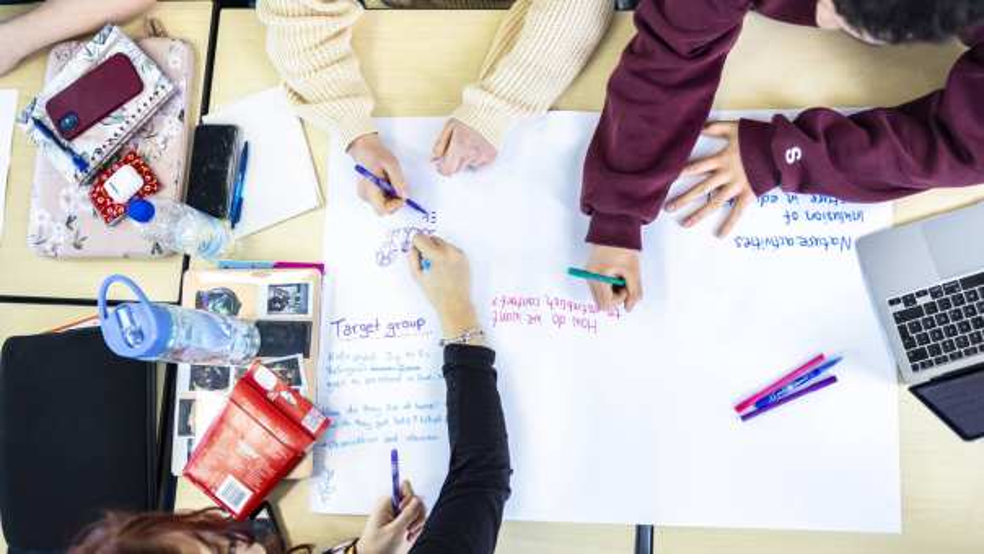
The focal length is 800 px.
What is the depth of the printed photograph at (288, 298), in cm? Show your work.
Opposite edges: (266, 298), (310, 297)
Physical size across the line of sight ≈ 5.6 cm
Size in pixels = sqrt((310 - 266)^2 + (298 - 297)^2) = 44 px
Distance = focal length * physical size / size in pixels = 800 * 5.6 / 44 = 101.8 cm
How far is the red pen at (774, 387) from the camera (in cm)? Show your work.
Opposite edges: (734, 411), (824, 355)
Physical size across the line of sight ≈ 12.4 cm
Size in pixels = sqrt((824 - 734)^2 + (411 - 355)^2) = 106 px
Distance = focal length * physical size / size in pixels = 800 * 12.4 / 106 = 93.6 cm
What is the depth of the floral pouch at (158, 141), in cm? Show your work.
Opposite edges: (137, 38), (119, 257)
Physical size across the line of sight ≈ 29.5 cm
Size in pixels = sqrt((137 - 119)^2 + (257 - 38)^2) = 220 px
Distance = focal length * physical size / size in pixels = 800 * 29.5 / 220 = 107.3 cm
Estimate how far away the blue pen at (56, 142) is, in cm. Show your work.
Opposite edges: (30, 120), (87, 172)
Physical size across the line of sight ≈ 10.3 cm
Size in pixels = sqrt((87 - 30)^2 + (172 - 120)^2) = 77 px
Distance = focal length * physical size / size in pixels = 800 * 10.3 / 77 = 107.0 cm
